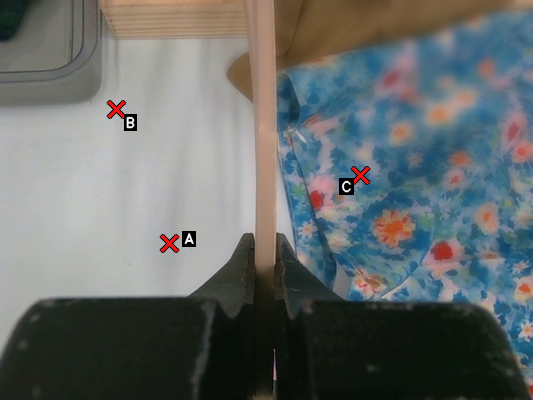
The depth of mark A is 32.2 cm.
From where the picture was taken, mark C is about 35.6 cm away.
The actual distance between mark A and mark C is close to 21.3 cm.
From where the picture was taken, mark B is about 34.4 cm away.
